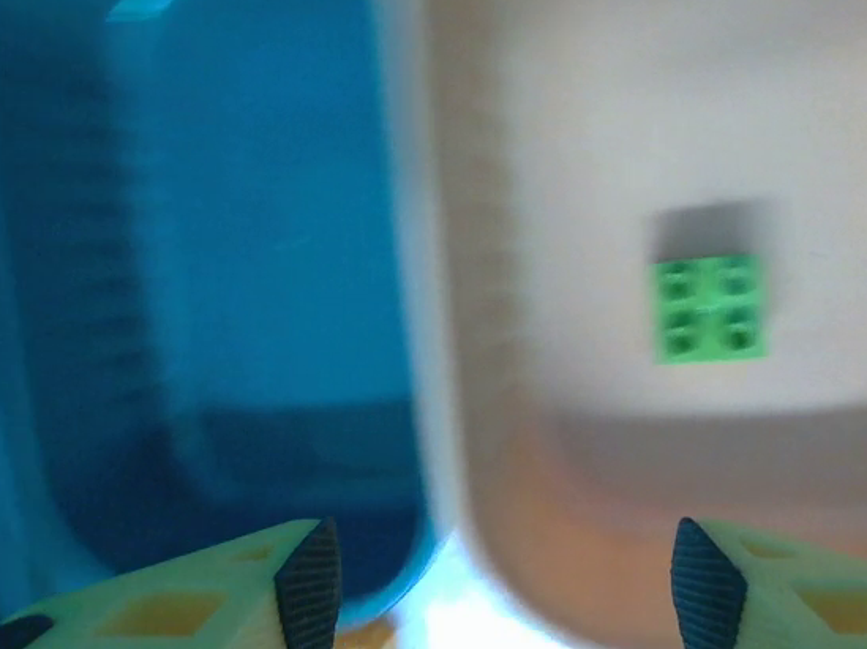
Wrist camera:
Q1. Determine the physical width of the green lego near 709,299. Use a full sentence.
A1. A grasp on the green lego near 709,299 requires a jaw opening of about 0.03 meters.

